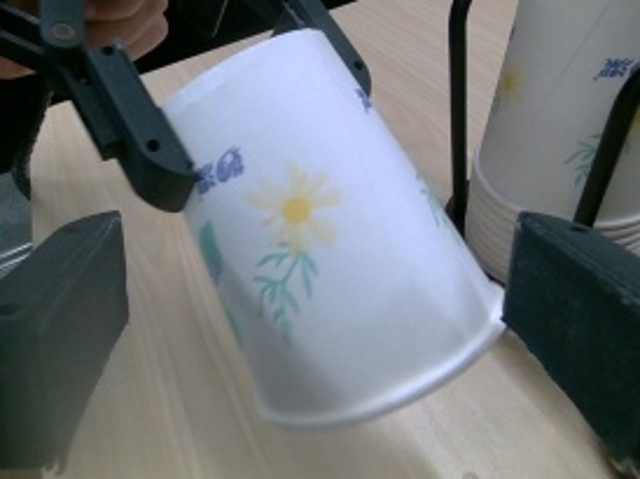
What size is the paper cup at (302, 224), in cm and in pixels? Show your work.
Actual size ~ 8.3 cm
Edges: (209, 73), (410, 400)
Size in pixels = sqrt((410 - 209)**2 + (400 - 73)**2) = 384 px
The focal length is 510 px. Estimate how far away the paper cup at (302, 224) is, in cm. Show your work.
Depth = focal length * actual size / size in pixels = 510 * 8.3 / 384 = 11.0 cm
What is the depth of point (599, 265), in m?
0.068
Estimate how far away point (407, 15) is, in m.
0.460
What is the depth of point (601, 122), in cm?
15.9
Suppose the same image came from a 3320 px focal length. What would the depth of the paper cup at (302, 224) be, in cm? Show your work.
Depth = focal length * actual size / size in pixels = 3320 * 8.3 / 384 = 71.8 cm
